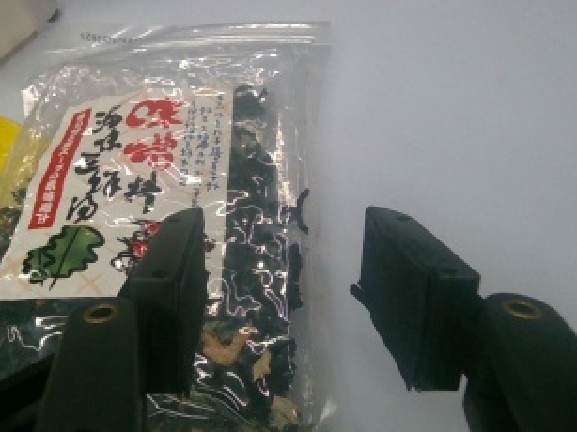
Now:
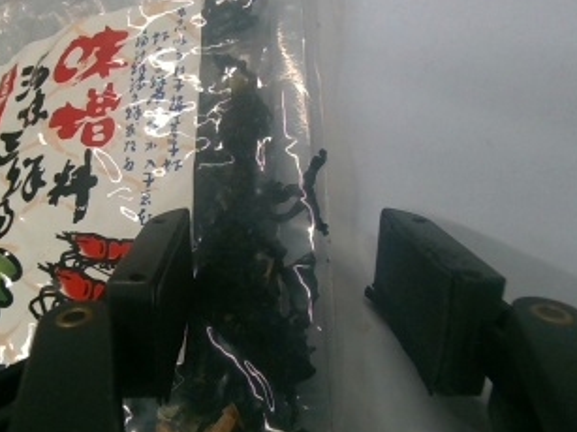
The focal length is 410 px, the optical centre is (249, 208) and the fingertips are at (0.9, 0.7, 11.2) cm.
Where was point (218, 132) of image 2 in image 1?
[242, 171]
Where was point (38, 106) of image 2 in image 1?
[113, 139]
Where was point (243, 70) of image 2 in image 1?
[254, 139]
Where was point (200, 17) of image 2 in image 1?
[232, 103]
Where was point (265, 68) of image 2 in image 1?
[271, 140]
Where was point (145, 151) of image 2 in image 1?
[194, 176]
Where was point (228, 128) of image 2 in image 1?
[248, 170]
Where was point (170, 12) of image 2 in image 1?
[211, 95]
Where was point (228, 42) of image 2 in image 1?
[248, 121]
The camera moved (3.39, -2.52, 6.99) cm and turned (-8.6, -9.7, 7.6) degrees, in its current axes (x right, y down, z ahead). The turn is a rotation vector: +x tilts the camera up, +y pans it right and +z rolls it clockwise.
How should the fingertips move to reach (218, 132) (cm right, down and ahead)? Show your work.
Match in image 1: (242, 171)
Lens distortion: small
With the camera's turn undone = (242, 171) rotated by (8.6, 9.7, -7.6) degrees = (303, 104)
Shift in x = 303 − 218 = 85 px
Pixels from centre = 303 − 249 = 54 px
Depth = (focal length × move right − pixels from centre × move ahead) ÷ shift = (410 × 3.39 − 54 × 6.99) ÷ 85 = (1389.9 − 377.46) ÷ 85 = 1012.44 ÷ 85 = 11.9 cm
Right of the camera = (x − centre x) × depth ÷ focal length = (218 − 249) × 11.9 ÷ 410 = -0.9 cm
Down from the camera = (y − centre y) × depth ÷ focal length = (132 − 208) × 11.9 ÷ 410 = -2.2 cm
From the fingertips = (right, down, depth) − fingertips = (-0.9, -2.2, 11.9) − (0.9, 0.7, 11.2) = (-1.8, -2.9, 0.7) cm
Between the fingers? no
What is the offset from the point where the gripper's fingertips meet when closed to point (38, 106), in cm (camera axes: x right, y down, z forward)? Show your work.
Match in image 1: (113, 139)
Lens distortion: small
With the camera's turn undone = (113, 139) rotated by (8.6, 9.7, -7.6) degrees = (172, 92)
Shift in x = 172 − 38 = 134 px
Pixels from centre = 172 − 249 = -77 px
Depth = (focal length × move right − pixels from centre × move ahead) ÷ shift = (410 × 3.39 − (-77) × 6.99) ÷ 134 = (1389.9 − (-538.23)) ÷ 134 = 1928.13 ÷ 134 = 14.4 cm
Right of the camera = (x − centre x) × depth ÷ focal length = (38 − 249) × 14.4 ÷ 410 = -7.4 cm
Down from the camera = (y − centre y) × depth ÷ focal length = (106 − 208) × 14.4 ÷ 410 = -3.6 cm
From the fingertips = (right, down, depth) − fingertips = (-7.4, -3.6, 14.4) − (0.9, 0.7, 11.2) = (-8.3, -4.3, 3.2) cm
Between the fingers? no
